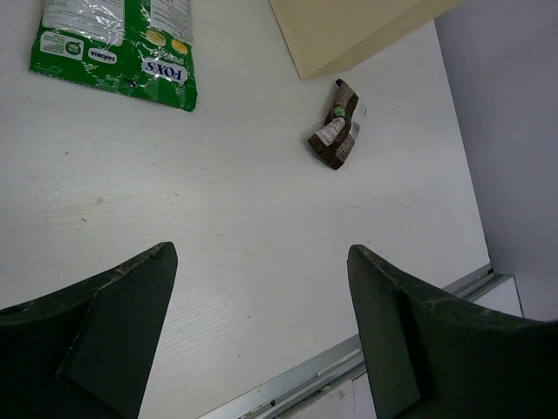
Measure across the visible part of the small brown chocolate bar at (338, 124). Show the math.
Actual span ≈ 4.5 cm
Edges: (325, 118), (358, 134)
Apparent span = sqrt((358 - 325)^2 + (134 - 118)^2) = 37 px
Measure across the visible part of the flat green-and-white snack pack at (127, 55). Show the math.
Actual span ≈ 13.3 cm
Edges: (30, 55), (192, 55)
Apparent span = 192 - 30 = 162 px
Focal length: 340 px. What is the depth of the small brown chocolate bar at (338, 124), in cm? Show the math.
Distance = focal length * actual span / apparent span = 340 * 4.5 / 37 = 41.4 cm
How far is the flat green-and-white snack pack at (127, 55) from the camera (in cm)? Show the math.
Distance = focal length * actual span / apparent span = 340 * 13.3 / 162 = 27.9 cm
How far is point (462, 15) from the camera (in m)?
0.670
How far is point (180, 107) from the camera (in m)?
0.330
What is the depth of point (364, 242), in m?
0.455
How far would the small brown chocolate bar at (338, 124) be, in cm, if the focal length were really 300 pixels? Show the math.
Distance = focal length * actual span / apparent span = 300 * 4.5 / 37 = 36.5 cm
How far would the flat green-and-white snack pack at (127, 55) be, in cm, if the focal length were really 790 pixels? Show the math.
Distance = focal length * actual span / apparent span = 790 * 13.3 / 162 = 64.9 cm
